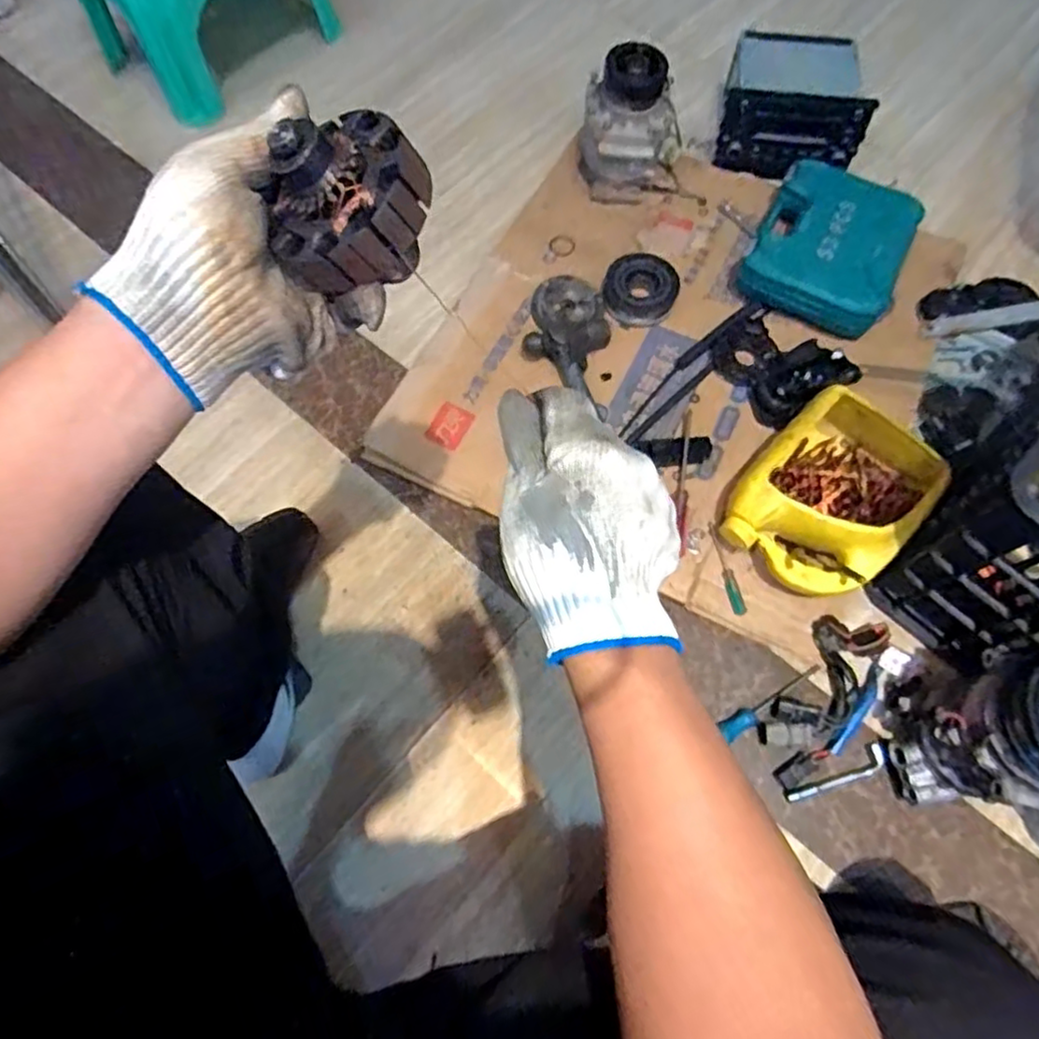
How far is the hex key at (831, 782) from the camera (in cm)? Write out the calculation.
Edges: (789, 803), (885, 751)
Physical span ≈ 11.8 cm
Span in pixels = √((885 − 789)² + (803 − 751)²) = 109 px
Focal length ≈ 680 px
Depth = focal length × physical span / span in pixels = 680 × 11.8 / 109 = 73.6 cm
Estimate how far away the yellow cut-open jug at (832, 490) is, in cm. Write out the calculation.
Edges: (896, 422), (774, 580)
Physical span ≈ 23.2 cm
Span in pixels = √((896 − 774)² + (580 − 422)²) = 200 px
Depth = focal length × physical span / span in pixels = 680 × 23.2 / 200 = 78.9 cm
